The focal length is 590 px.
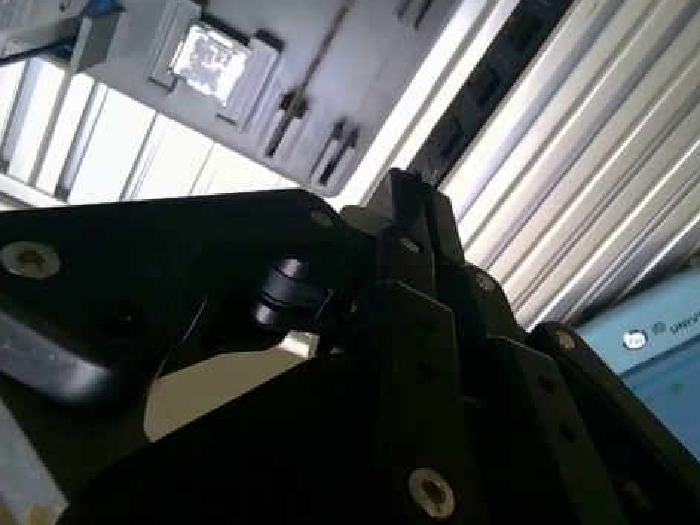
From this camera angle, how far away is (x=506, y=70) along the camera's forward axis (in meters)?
0.141

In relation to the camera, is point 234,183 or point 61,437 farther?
point 234,183

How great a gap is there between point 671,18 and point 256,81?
24.4cm

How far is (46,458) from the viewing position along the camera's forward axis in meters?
0.065

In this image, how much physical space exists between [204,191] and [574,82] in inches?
9.76

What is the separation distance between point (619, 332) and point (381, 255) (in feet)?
1.130

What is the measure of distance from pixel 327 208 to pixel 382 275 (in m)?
0.022

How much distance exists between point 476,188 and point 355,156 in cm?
8.3

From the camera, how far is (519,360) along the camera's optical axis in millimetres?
91

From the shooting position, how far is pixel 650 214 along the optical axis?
0.385 metres

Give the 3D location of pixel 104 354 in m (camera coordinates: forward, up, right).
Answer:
(0.068, -0.010, -0.027)

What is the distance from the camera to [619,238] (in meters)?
0.395

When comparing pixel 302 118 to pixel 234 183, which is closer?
pixel 302 118

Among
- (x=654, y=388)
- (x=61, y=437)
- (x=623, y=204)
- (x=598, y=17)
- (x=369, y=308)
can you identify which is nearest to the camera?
(x=61, y=437)

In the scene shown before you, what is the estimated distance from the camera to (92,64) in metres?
0.333

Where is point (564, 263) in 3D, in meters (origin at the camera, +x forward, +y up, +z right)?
(0.409, -0.001, 0.152)

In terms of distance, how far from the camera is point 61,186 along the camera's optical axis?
1.324 ft

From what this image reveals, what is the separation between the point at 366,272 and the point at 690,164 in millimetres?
340

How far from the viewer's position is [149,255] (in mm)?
84

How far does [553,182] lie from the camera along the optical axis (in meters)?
0.378

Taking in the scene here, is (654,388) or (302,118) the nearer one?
(302,118)

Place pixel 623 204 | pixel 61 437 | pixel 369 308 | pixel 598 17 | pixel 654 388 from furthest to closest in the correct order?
1. pixel 654 388
2. pixel 623 204
3. pixel 598 17
4. pixel 369 308
5. pixel 61 437

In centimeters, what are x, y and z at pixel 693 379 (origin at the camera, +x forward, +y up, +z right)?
(41.7, -8.7, 25.2)
